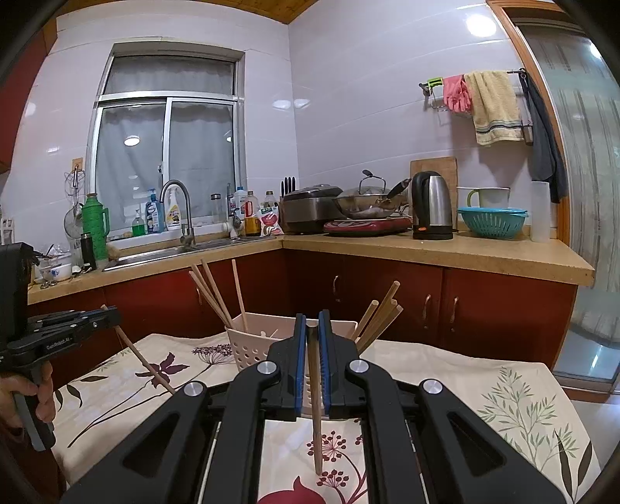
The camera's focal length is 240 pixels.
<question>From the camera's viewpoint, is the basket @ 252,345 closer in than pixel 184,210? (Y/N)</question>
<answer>Y.</answer>
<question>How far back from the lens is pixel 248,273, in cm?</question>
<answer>About 97.6cm from the camera.</answer>
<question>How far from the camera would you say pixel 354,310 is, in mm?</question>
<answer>Approximately 805mm.</answer>
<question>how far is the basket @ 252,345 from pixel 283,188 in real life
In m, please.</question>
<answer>Just about 1.217m.</answer>
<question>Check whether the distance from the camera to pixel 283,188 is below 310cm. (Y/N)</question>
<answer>Y.</answer>
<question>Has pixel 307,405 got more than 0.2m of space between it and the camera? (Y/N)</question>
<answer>Y.</answer>
